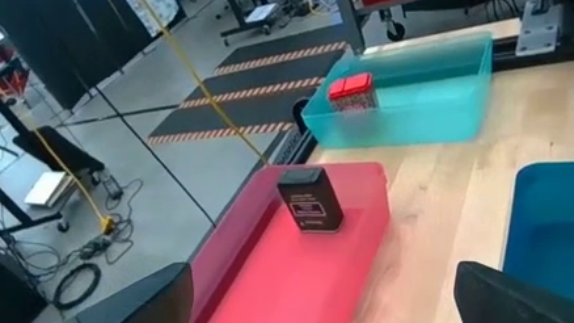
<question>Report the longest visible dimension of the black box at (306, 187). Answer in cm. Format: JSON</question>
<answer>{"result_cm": 8.7}</answer>
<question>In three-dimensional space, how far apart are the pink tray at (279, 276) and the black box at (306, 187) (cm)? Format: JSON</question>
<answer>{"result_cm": 11.2}</answer>
